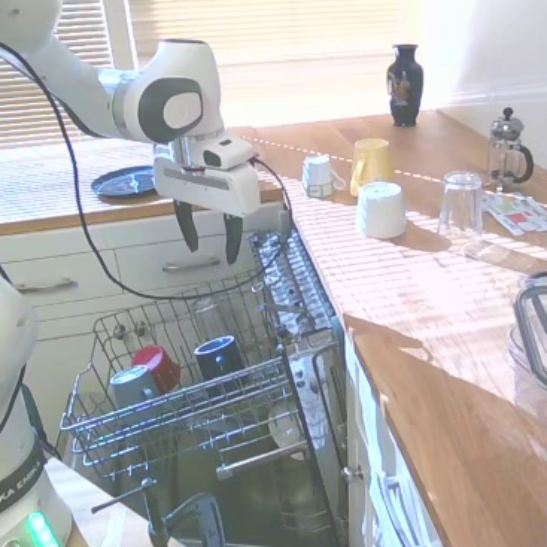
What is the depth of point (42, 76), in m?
0.73
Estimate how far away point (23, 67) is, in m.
0.70
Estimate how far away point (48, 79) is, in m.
0.74
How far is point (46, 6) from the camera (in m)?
0.59
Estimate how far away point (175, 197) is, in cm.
95.4
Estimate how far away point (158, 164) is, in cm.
94.6
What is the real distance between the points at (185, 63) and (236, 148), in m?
0.14
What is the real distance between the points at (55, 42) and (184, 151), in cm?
22.3
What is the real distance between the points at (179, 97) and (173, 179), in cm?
19.9
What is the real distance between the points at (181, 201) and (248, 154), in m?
0.17
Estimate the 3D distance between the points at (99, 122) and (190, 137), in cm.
12.7
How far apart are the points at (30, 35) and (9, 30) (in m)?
0.02
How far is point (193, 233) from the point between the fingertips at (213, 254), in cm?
5.1
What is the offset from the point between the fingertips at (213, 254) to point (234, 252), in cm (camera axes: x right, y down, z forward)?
3.9, -0.5, -3.4
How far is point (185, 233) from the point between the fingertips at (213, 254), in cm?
6.0
